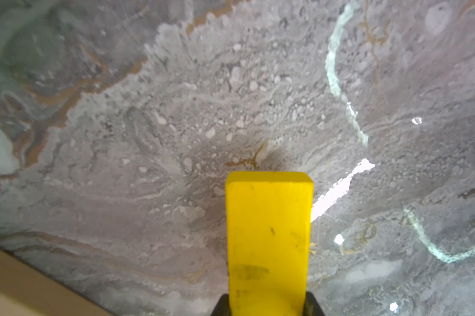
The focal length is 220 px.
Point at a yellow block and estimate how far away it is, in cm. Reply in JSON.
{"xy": [268, 198], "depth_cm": 7.2}
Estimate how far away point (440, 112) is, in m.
0.096
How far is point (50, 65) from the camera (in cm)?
7.3
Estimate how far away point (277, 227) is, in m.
0.074
